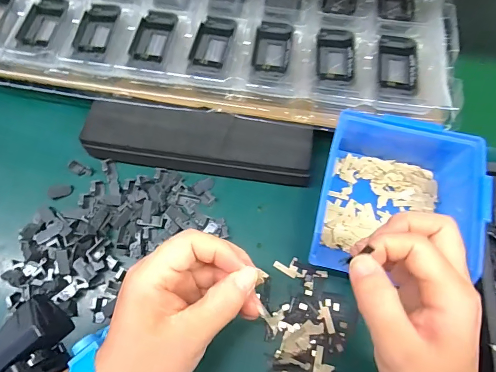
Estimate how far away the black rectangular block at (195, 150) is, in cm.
34.4
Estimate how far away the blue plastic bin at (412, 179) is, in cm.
31.2
